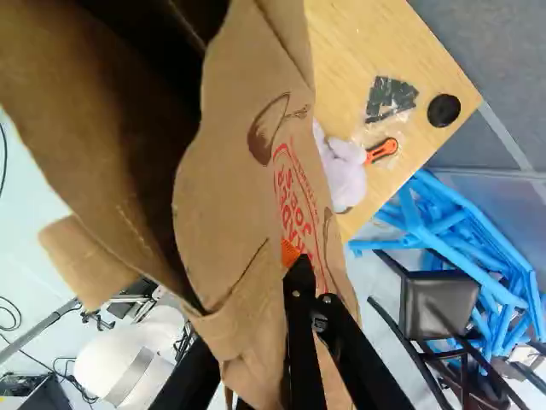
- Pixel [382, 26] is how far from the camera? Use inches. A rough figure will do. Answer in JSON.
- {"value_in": 21}
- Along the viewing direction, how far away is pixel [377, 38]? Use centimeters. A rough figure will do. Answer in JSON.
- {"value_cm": 54}
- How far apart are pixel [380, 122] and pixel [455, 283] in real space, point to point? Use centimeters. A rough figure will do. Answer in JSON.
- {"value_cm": 98}
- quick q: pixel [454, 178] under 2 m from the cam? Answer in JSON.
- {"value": true}
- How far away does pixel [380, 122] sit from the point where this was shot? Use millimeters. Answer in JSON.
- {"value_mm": 587}
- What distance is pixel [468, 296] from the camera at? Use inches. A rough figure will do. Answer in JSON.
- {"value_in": 42}
